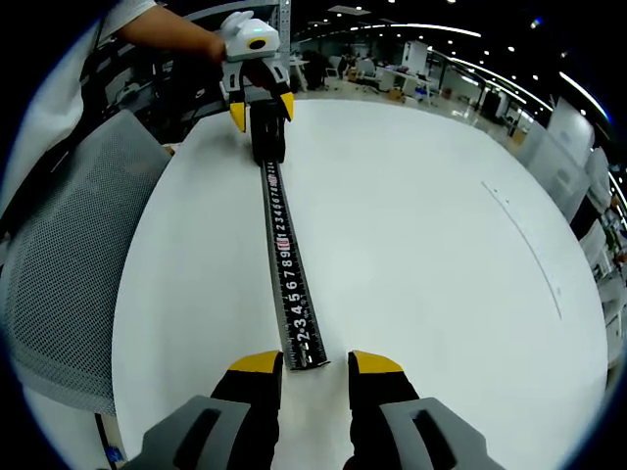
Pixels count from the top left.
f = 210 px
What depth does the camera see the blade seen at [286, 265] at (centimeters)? 16.7
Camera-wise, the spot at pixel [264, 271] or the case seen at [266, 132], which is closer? spot at pixel [264, 271]
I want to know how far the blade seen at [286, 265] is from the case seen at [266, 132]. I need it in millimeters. 190
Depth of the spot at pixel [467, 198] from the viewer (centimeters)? 23.4
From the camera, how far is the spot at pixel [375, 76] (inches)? 124.5
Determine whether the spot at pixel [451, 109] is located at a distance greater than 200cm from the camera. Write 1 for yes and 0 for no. 1
